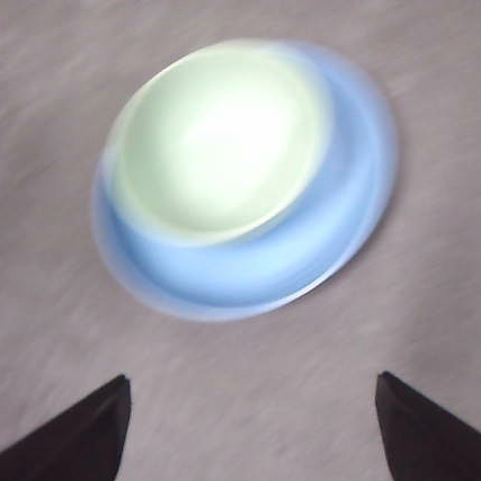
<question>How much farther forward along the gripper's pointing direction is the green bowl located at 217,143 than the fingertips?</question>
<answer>approximately 292 mm</answer>
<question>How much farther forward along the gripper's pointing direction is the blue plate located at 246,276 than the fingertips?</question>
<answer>approximately 214 mm</answer>
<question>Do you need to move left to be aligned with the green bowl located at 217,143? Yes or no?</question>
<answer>yes</answer>
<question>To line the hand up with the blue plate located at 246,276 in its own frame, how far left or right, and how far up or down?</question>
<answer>left by 4 mm, then down by 57 mm</answer>
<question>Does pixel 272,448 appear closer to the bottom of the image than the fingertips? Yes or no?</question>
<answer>yes</answer>
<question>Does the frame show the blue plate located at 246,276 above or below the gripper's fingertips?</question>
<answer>above</answer>
